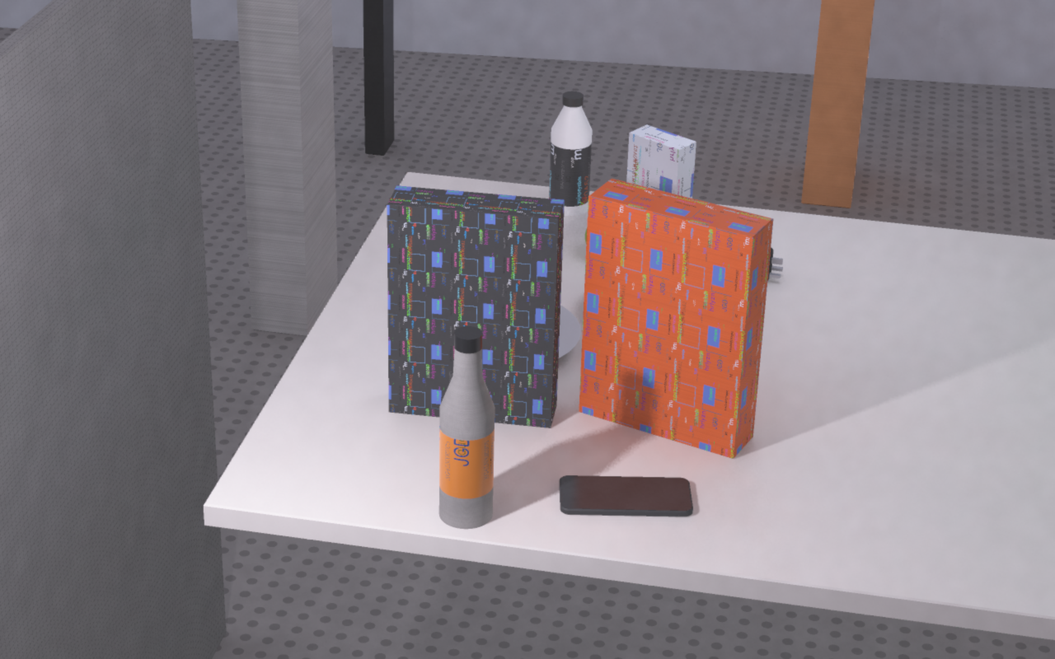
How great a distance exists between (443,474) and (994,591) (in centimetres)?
60.5

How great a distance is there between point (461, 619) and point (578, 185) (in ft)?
3.384

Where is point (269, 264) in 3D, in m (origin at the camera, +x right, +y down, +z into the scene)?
(-0.571, -0.143, 4.462)

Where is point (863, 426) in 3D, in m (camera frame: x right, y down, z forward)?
(0.407, 0.117, 2.446)

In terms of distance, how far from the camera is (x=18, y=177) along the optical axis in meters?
2.479

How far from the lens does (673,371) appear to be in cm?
236.3

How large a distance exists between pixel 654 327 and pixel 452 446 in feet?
1.017

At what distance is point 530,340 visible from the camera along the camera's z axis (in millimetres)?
2369

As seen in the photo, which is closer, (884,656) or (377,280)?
(377,280)

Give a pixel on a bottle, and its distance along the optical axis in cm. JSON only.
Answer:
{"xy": [571, 156], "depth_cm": 290.0}

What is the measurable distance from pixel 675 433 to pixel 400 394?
333mm

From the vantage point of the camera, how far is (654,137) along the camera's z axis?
9.113 feet

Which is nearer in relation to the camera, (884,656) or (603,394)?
(603,394)

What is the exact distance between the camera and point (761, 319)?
2333 mm

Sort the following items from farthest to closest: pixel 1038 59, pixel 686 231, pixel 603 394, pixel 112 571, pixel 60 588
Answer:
pixel 1038 59 > pixel 112 571 > pixel 60 588 > pixel 603 394 > pixel 686 231

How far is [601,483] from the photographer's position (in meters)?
2.305

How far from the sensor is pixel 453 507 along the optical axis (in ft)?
7.287

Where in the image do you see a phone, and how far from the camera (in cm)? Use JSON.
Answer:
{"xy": [625, 496], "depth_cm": 228.2}

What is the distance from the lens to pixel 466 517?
2.224 metres
